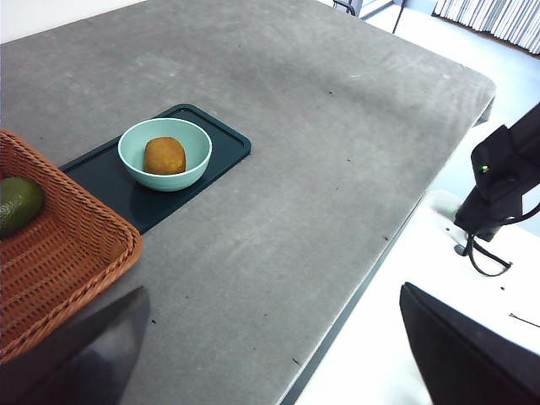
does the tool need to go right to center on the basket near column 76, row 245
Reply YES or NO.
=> NO
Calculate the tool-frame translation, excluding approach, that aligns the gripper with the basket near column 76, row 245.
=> 23.5 cm left, then 13.4 cm down
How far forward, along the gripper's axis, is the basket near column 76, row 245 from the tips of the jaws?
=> 30.0 cm
